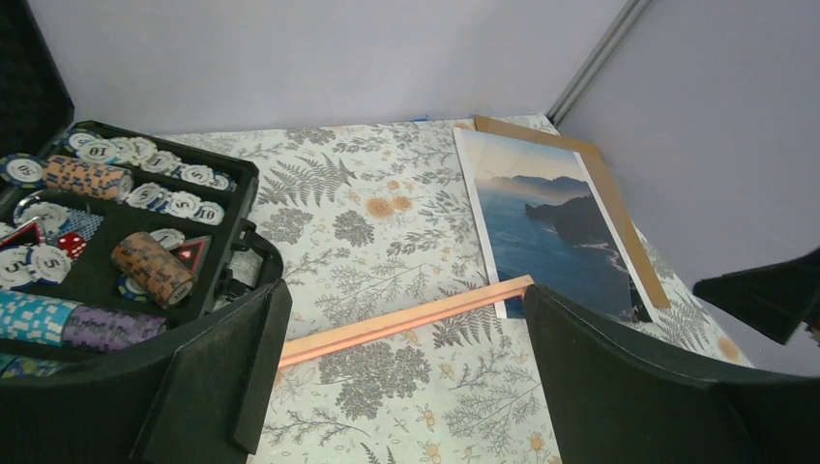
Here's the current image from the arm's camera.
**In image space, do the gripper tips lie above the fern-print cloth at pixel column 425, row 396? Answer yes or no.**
yes

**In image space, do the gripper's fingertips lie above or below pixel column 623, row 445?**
above

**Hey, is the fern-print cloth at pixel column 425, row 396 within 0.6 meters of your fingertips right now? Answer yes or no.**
yes

